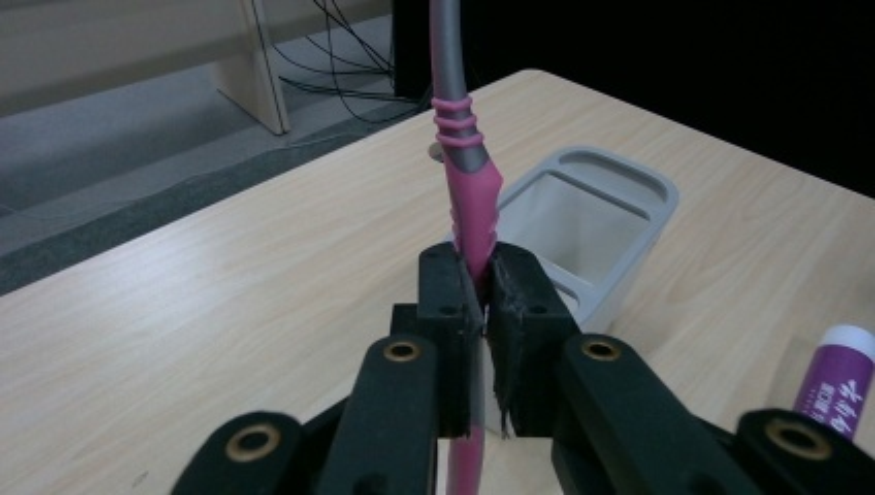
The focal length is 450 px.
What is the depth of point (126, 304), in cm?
33.1
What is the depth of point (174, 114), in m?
1.808
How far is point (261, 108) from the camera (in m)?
1.694
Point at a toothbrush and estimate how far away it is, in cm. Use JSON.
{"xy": [473, 207], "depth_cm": 9.4}
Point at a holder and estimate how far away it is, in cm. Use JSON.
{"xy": [587, 221], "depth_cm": 29.2}
